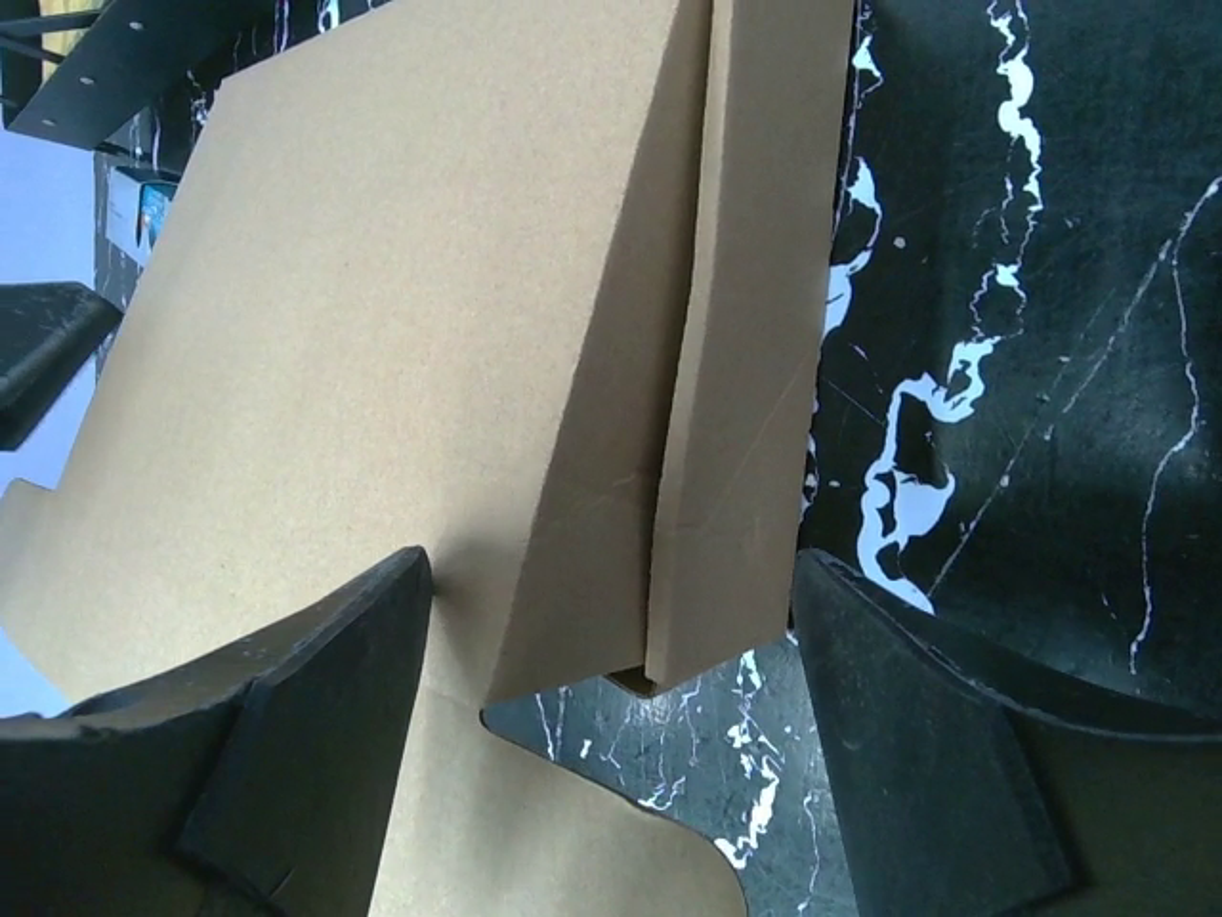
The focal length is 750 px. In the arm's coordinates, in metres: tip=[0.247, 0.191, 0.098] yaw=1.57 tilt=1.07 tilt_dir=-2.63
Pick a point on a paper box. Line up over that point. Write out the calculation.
Paper box: at (489, 316)
Going straight down, the gripper lands at: (655, 557)
Offset right in the picture ≈ -0.029 m
Offset up in the picture ≈ 0.052 m
Picture right, in the arm's axes = (cos(yaw), sin(yaw)) = (cos(1.57), sin(1.57)) = (0.001, 1.000)
Picture up, in the arm's axes = (-sin(yaw), cos(yaw)) = (-1.000, 0.001)
Move = offset right × picture right + offset up × picture up = -0.029 × (0.001, 1.000) + 0.052 × (-1.000, 0.001) = (-0.052, -0.029) m
Goal = tip + move = (0.247, 0.191) + (-0.052, -0.029) = (0.195, 0.162) m
Distance to move = √((-0.052)² + (-0.029)²) = 0.060 m
Lined up before the move (within 0.02 m)? 0.060 ≥ 0.02, so no
